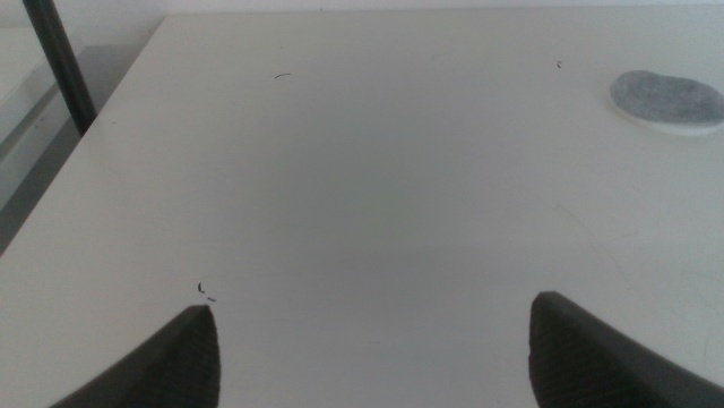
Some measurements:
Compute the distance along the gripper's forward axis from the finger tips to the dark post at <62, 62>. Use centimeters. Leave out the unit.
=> 29.6
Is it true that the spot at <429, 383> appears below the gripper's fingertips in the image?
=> yes
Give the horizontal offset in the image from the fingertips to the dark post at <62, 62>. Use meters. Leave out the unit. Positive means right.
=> -0.224
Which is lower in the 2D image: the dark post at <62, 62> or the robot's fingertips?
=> the robot's fingertips
